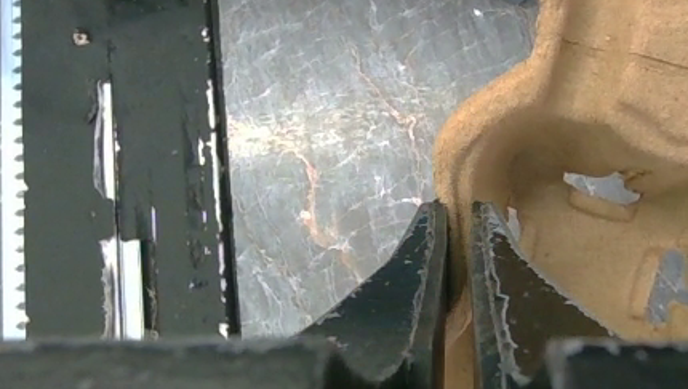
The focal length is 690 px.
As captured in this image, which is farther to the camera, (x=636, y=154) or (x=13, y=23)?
(x=13, y=23)

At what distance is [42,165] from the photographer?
0.446 meters

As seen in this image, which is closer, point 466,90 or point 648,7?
point 648,7

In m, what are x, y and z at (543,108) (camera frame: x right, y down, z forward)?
(0.043, -0.018, 0.143)

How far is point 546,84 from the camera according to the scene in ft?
0.456

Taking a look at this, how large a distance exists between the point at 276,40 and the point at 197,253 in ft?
0.446

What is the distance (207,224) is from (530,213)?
282 millimetres

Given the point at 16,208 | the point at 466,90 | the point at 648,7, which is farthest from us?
the point at 16,208

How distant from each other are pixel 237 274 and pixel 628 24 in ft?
1.056

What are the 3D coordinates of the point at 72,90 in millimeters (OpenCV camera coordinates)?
(-161, -64, 448)

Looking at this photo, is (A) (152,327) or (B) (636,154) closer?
(B) (636,154)

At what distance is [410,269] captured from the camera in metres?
0.104

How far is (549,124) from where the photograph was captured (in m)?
0.147

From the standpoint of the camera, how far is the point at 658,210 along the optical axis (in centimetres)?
16.3

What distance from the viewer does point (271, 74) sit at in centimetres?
43.5

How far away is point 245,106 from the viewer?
1.427 ft

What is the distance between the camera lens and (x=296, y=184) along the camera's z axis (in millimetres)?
424

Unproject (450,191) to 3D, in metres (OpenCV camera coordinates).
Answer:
(0.022, -0.001, 0.141)

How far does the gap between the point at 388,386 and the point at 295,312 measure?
1.240 feet

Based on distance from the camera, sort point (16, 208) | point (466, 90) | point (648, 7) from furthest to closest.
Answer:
point (16, 208)
point (466, 90)
point (648, 7)

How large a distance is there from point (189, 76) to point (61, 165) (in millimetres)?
90

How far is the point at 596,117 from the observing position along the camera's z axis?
14.1 centimetres

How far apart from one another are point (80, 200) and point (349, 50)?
181mm
